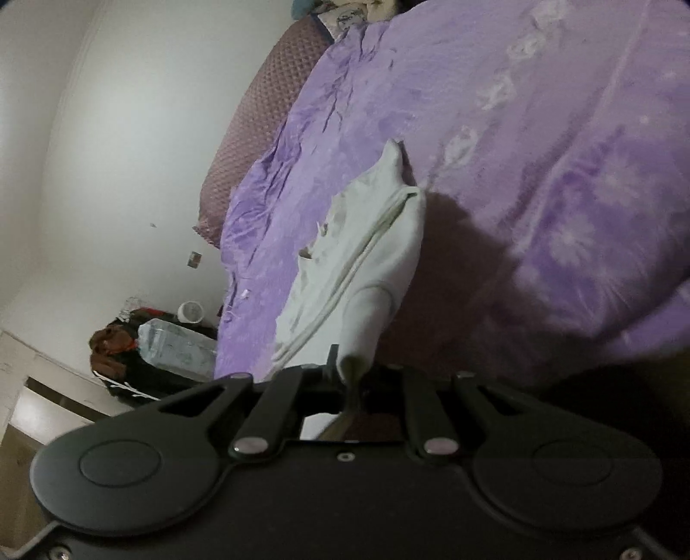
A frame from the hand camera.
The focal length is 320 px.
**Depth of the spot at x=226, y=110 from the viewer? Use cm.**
203.0 centimetres

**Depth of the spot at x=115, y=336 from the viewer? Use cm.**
197.8 centimetres

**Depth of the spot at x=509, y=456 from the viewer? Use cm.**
5.0 centimetres

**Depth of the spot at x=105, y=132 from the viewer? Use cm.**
183.5 centimetres

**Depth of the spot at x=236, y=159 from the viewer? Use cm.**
203.3 centimetres

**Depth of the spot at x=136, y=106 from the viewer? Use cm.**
181.3 centimetres

